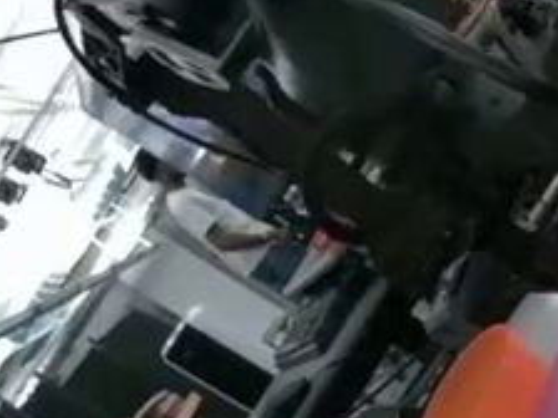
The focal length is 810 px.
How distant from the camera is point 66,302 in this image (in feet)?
13.383

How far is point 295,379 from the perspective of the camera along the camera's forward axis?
1179mm

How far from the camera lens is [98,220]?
417.6cm

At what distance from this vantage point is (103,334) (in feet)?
12.545

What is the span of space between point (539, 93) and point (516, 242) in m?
0.071

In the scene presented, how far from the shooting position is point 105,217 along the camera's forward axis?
4.185m

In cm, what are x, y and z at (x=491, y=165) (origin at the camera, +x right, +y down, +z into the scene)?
(10.1, -2.1, 37.8)

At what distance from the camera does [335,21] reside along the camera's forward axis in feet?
1.039

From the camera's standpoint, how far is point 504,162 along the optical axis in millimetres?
376

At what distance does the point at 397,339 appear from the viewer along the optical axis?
1.103m

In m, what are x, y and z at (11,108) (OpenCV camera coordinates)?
(-1.185, -0.443, 4.121)

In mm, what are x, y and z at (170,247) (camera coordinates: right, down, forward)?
(-481, 190, 3970)

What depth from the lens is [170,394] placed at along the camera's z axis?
3220 millimetres
